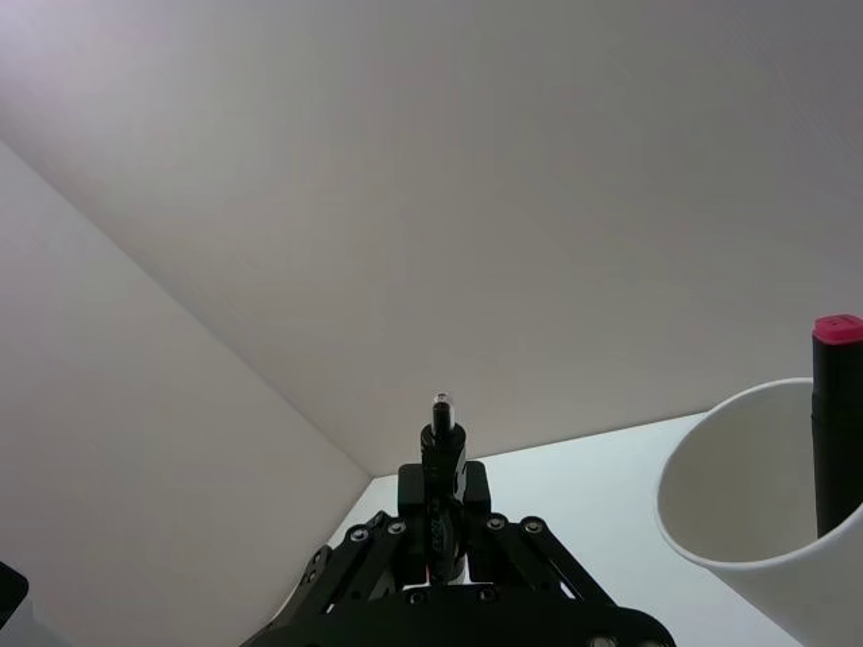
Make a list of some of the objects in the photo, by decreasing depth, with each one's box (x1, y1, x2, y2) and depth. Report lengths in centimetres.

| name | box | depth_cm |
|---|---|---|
| white cup | [655, 379, 863, 647] | 23.1 |
| black marker | [812, 315, 863, 536] | 16.8 |

